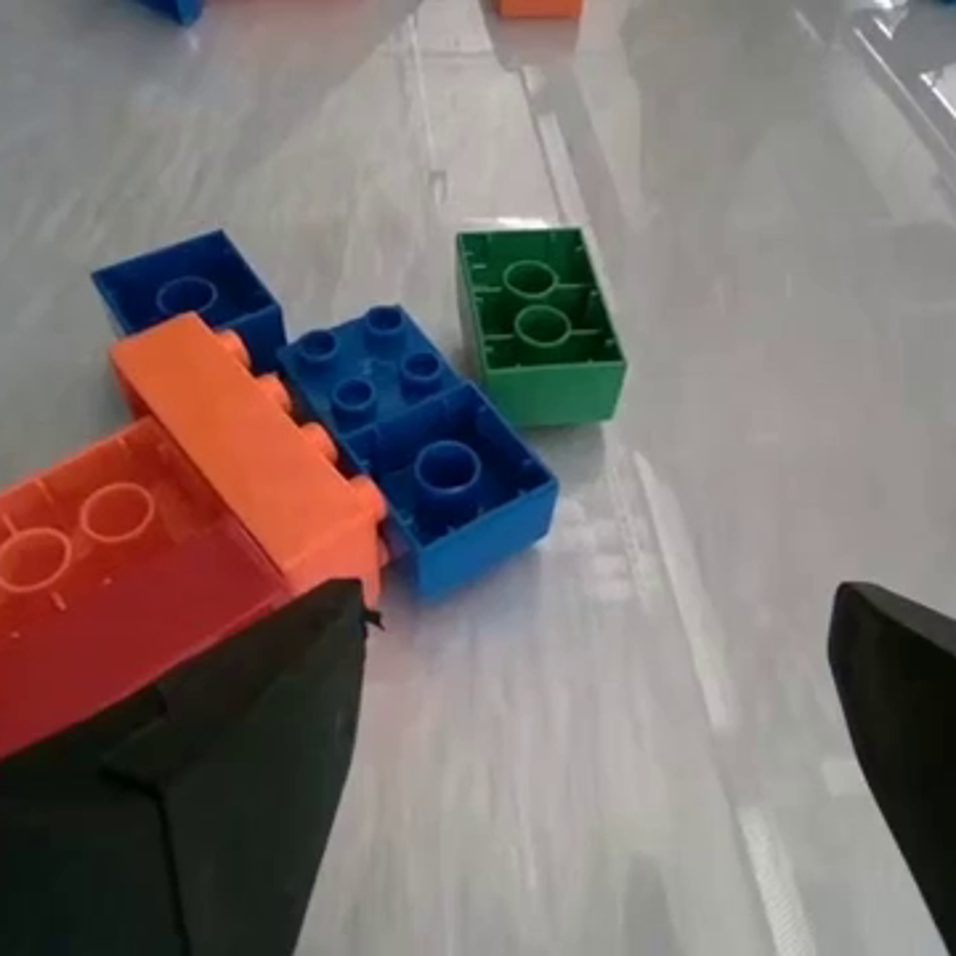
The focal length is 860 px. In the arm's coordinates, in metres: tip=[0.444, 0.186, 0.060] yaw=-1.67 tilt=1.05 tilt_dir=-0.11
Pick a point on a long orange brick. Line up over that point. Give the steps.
Long orange brick: pixel (70, 569)
Spot straight below the gripper: (564, 784)
Offset right in the picture ≈ -0.087 m
Offset up in the picture ≈ 0.026 m
Picture right, in the arm's axes = (cos(yaw), sin(yaw)) = (cos(-1.67), sin(-1.67)) = (-0.099, -0.995)
Picture up, in the arm's axes = (-sin(yaw), cos(yaw)) = (0.995, -0.099)
Move = offset right · picture right + offset up · picture up = -0.087 · (-0.099, -0.995) + 0.026 · (0.995, -0.099) = (0.034, 0.084) m
Target = tip + move = (0.444, 0.186) + (0.034, 0.084) = (0.478, 0.270) m
Distance to move = √(0.034² + 0.084²) = 0.091 m
Lined up before the move (within 0.02 m)? 0.091 ≥ 0.02, so no
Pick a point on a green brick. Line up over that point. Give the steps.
Green brick: pixel (537, 327)
Spot straight below the gripper: (564, 784)
Offset right in the picture ≈ -0.005 m
Offset up in the picture ≈ 0.097 m
Picture right, in the arm's axes = (cos(yaw), sin(yaw)) = (cos(-1.67), sin(-1.67)) = (-0.099, -0.995)
Picture up, in the arm's axes = (-sin(yaw), cos(yaw)) = (0.995, -0.099)
Move = offset right · picture right + offset up · picture up = -0.005 · (-0.099, -0.995) + 0.097 · (0.995, -0.099) = (0.097, -0.005) m
Target = tip + move = (0.444, 0.186) + (0.097, -0.005) = (0.541, 0.181) m
Distance to move = √(0.097² + (-0.005)²) = 0.097 m
Lined up before the move (within 0.02 m)? 0.097 ≥ 0.02, so no
